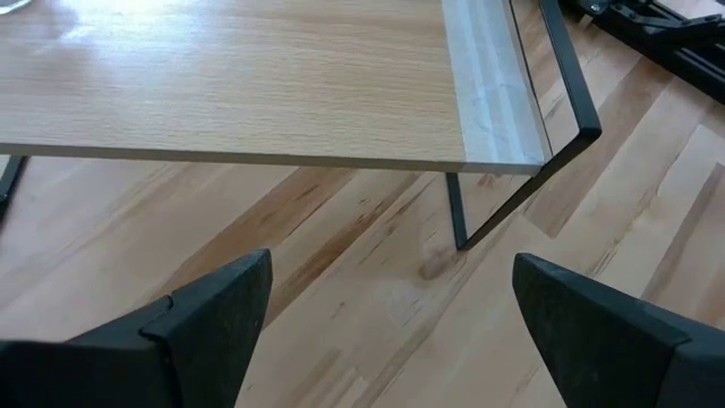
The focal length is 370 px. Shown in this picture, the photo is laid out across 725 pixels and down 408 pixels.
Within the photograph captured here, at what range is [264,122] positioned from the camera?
0.627 feet

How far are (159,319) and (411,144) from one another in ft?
0.507

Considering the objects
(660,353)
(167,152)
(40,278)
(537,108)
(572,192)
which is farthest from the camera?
(572,192)

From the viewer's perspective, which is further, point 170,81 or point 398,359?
point 398,359

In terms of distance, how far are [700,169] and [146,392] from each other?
533 mm

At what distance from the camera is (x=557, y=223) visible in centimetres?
35.3

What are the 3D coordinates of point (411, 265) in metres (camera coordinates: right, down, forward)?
(0.041, 0.052, 0.322)

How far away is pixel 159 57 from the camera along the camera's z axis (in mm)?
201

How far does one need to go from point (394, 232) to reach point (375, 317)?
0.077 meters

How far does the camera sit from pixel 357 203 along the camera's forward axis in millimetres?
341

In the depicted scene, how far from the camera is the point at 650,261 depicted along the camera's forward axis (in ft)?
1.137

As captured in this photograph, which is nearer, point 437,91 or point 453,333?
point 437,91

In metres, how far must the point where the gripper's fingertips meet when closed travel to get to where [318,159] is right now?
0.097

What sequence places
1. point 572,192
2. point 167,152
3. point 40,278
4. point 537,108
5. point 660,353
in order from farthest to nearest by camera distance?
1. point 572,192
2. point 40,278
3. point 537,108
4. point 167,152
5. point 660,353

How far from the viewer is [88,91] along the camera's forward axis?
187mm

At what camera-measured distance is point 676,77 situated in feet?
1.486

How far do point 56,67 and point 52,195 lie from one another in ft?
0.583

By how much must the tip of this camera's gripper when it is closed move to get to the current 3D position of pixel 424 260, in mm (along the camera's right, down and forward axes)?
(43, 28, 215)

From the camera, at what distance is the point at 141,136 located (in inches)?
7.09

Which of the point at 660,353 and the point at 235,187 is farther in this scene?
the point at 235,187

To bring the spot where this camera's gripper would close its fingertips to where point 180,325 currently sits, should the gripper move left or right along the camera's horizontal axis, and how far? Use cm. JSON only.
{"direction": "left", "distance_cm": 4.2}

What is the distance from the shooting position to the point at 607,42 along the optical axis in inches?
18.37

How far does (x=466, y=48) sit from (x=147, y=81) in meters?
0.186

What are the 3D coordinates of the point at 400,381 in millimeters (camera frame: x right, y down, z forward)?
(28, 135, 283)

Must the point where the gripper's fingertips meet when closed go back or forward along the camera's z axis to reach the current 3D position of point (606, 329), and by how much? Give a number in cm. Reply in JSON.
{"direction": "back", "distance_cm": 3.8}

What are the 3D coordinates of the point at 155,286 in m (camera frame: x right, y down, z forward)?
(-0.169, 0.064, 0.294)

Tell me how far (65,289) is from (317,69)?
0.872 ft
